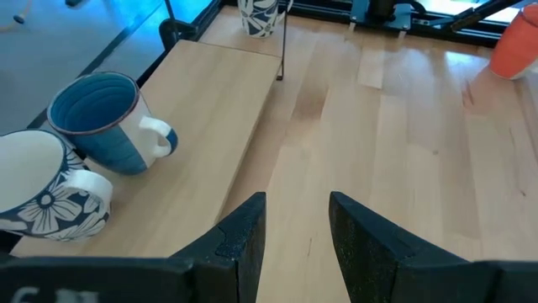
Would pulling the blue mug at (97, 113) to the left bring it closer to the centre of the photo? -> no
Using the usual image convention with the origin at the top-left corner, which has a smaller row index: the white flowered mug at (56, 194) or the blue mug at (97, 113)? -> the blue mug
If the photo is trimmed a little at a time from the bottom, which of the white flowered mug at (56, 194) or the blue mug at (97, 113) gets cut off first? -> the white flowered mug
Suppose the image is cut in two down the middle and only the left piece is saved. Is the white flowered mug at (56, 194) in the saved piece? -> yes
